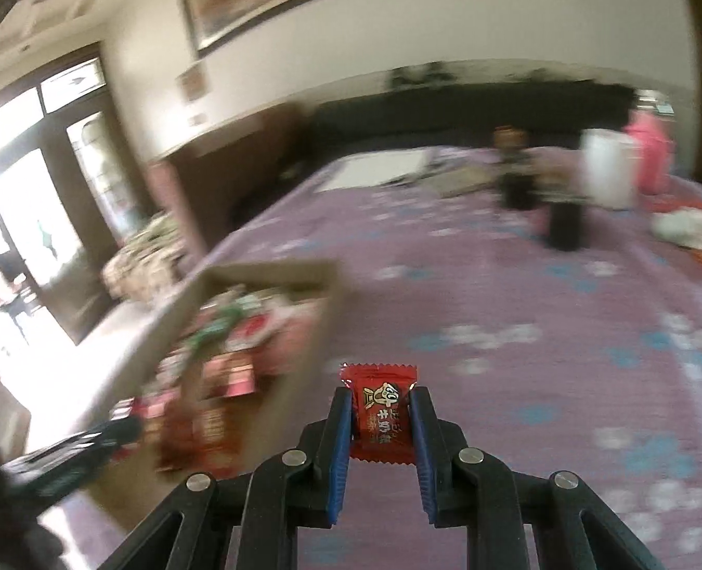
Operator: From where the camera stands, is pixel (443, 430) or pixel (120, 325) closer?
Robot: pixel (443, 430)
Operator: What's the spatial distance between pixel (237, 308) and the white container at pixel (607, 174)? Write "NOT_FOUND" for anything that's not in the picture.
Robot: 19.7 inches
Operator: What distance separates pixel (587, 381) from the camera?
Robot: 7.0 inches
